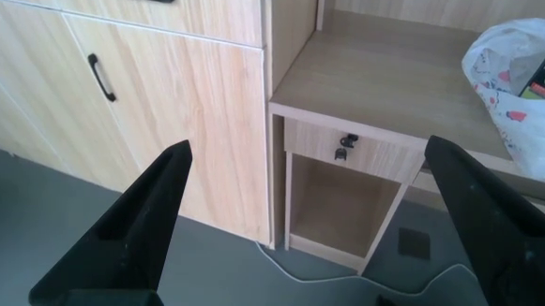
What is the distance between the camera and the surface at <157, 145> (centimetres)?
Maybe 84.0 centimetres.
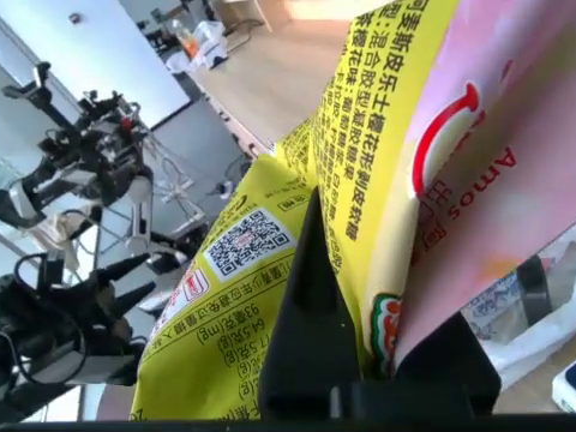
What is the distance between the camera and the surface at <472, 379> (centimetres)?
Maybe 6.4 centimetres.
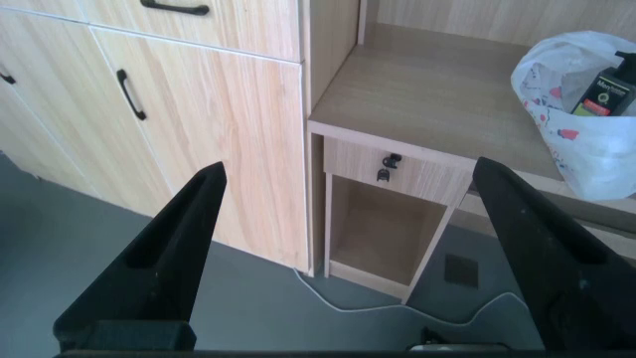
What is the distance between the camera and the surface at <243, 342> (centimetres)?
Maybe 96.6 centimetres.
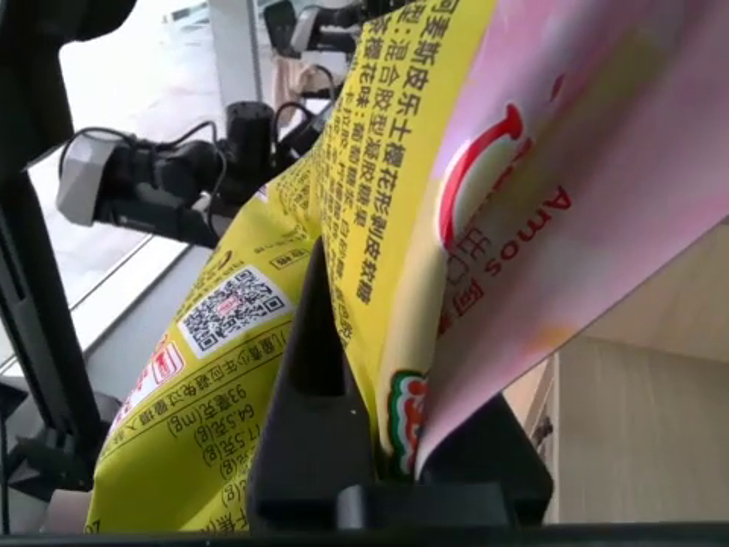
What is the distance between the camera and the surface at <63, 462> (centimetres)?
Maybe 44.3 centimetres.
